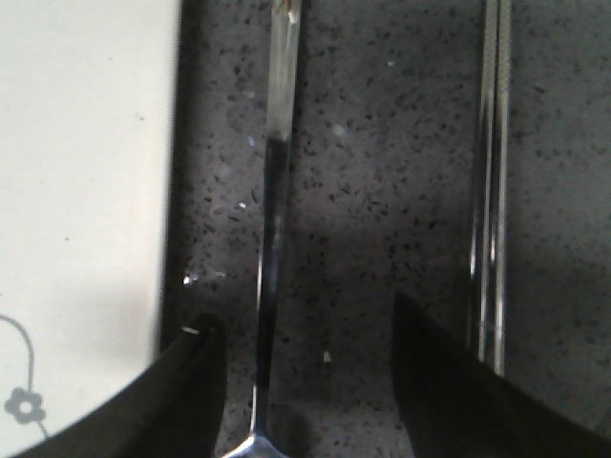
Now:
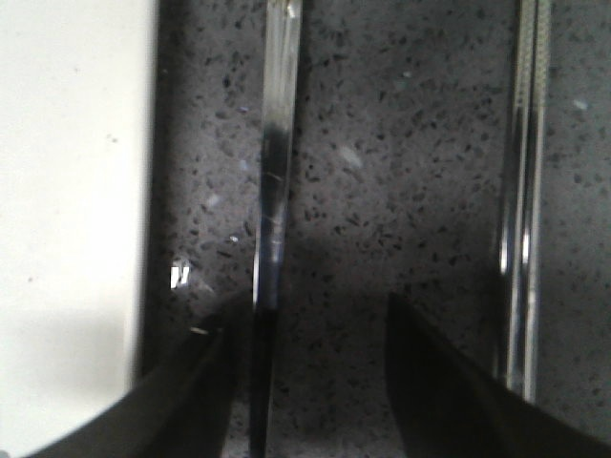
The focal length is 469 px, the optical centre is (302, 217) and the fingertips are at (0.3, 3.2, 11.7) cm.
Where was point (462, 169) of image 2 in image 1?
[439, 145]
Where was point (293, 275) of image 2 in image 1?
[293, 237]
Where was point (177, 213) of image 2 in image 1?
[193, 182]
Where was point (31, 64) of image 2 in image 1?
[72, 53]
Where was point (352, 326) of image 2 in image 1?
[345, 283]
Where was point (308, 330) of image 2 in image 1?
[306, 285]
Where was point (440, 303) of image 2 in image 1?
[421, 262]
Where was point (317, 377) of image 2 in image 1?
[314, 328]
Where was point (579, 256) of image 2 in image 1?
[542, 220]
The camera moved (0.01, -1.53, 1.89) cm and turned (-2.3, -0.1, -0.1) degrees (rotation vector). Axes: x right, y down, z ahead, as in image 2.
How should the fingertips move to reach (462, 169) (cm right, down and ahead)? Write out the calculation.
In image 1: (439, 145)
Lens distortion: small
With the camera's turn undone = (439, 145) rotated by (2.3, 0.1, 0.1) degrees = (441, 126)
Parallax in y = 126 - 169 = -43 px
Pixels from centre = 126 - 217 = -91 px
Depth = (focal length * move down - pixels from centre * move ahead) / parallax = (469 * (-1.53) - (-91) * 1.89) / (-43) = (-717.57 - (-171.99)) / (-43) = -545.58 / (-43) = 12.7 cm
Right of the camera = (x - centre x) * depth / focal length = (462 - 302) * 12.7 / 469 = 4.3 cm
Down from the camera = (y - centre y) * depth / focal length = (169 - 217) * 12.7 / 469 = -1.3 cm
Offset = (right, down, depth) - fingertips = (4.3, -1.3, 12.7) - (0.3, 3.2, 11.7) = (4.0, -4.5, 1.0) cm
Between the fingers? no
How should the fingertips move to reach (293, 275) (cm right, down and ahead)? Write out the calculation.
In image 1: (293, 237)
Lens distortion: small
With the camera's turn undone = (293, 237) rotated by (2.3, 0.1, 0.1) degrees = (294, 218)
Parallax in y = 218 - 275 = -57 px
Pixels from centre = 218 - 217 = 1 px
Depth = (focal length * move down - pixels from centre * move ahead) / parallax = (469 * (-1.53) - 1 * 1.89) / (-57) = (-717.57 - 1.89) / (-57) = -719.46 / (-57) = 12.6 cm
Right of the camera = (x - centre x) * depth / focal length = (293 - 302) * 12.6 / 469 = -0.2 cm
Down from the camera = (y - centre y) * depth / focal length = (275 - 217) * 12.6 / 469 = 1.6 cm
Offset = (right, down, depth) - fingertips = (-0.2, 1.6, 12.6) - (0.3, 3.2, 11.7) = (-0.5, -1.6, 0.9) cm
Between the fingers? maybe
